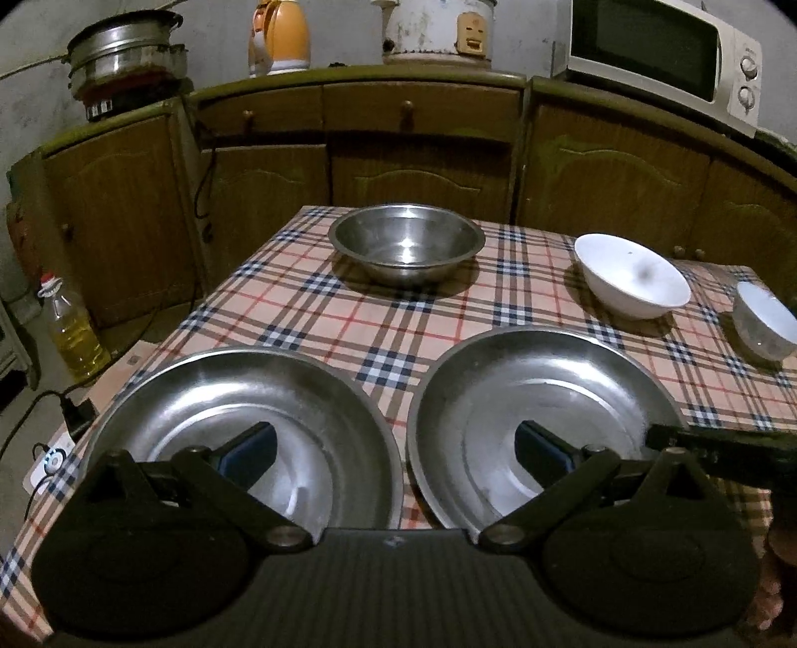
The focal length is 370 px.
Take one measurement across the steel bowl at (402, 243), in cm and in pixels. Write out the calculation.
True span ~ 15.6 cm
Opposite edges: (333, 245), (483, 245)
Apparent span = 483 - 333 = 150 px
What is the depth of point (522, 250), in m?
0.471
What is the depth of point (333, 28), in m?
0.872
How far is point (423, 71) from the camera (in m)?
0.540
